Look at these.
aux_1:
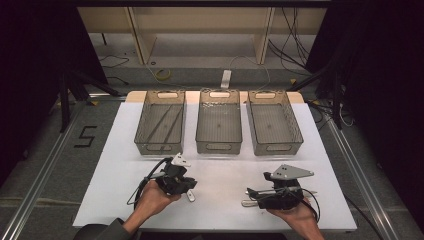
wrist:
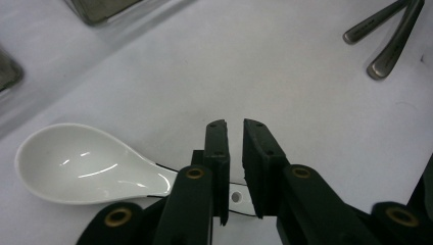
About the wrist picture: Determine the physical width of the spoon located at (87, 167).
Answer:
41 mm
